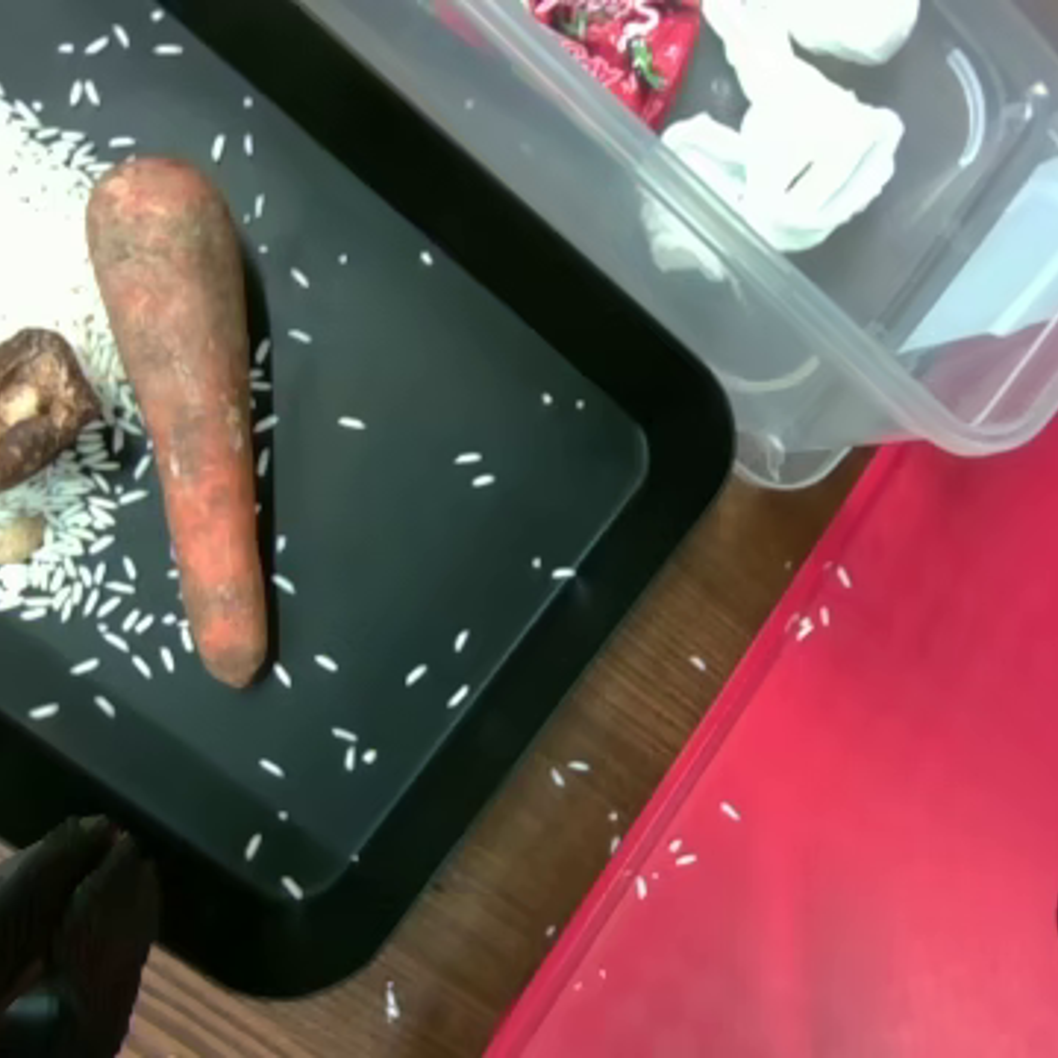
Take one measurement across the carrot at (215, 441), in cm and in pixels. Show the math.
True size: about 11.5 cm
Opposite edges: (140, 160), (267, 631)
Size in pixels = sqrt((267 - 140)^2 + (631 - 160)^2) = 488 px
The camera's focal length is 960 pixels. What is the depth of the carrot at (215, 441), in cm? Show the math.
Distance from the camera = focal length * true size / size in pixels = 960 * 11.5 / 488 = 22.6 cm
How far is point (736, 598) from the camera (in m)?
0.292
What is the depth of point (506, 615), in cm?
27.0
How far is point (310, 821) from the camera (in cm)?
25.4
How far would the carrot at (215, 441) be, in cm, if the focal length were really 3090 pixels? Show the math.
Distance from the camera = focal length * true size / size in pixels = 3090 * 11.5 / 488 = 72.8 cm
